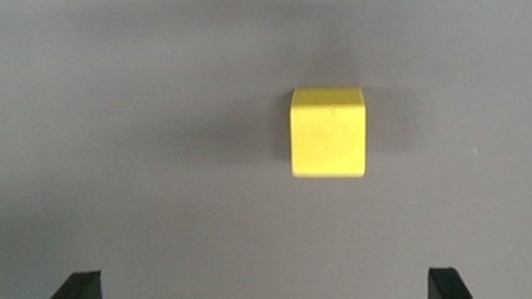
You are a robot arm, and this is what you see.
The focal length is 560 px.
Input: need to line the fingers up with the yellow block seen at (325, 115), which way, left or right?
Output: right
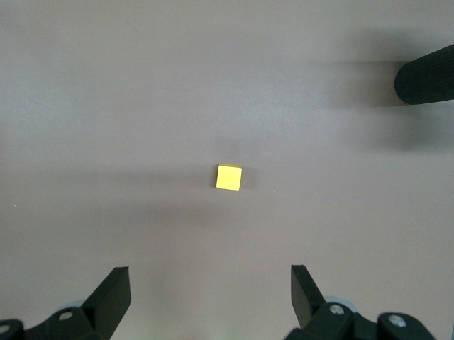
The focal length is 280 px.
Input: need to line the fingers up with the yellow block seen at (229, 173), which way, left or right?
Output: right
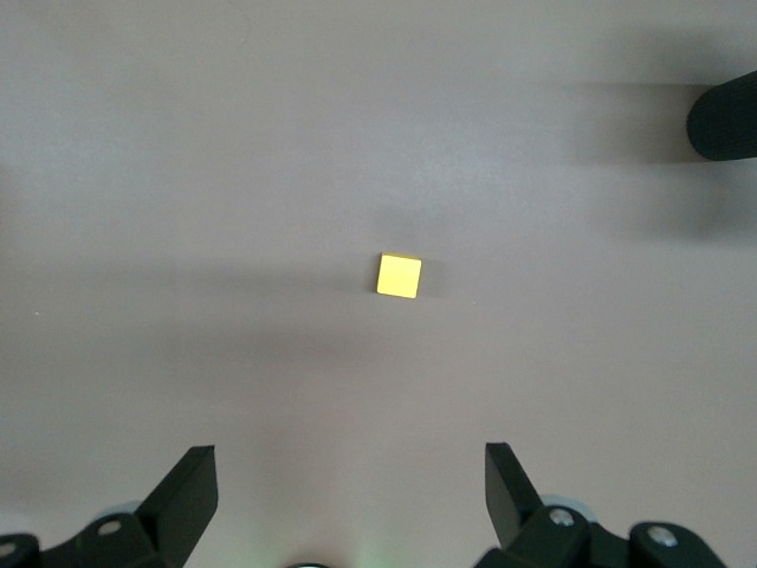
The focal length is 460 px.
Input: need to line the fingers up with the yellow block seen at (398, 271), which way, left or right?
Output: right
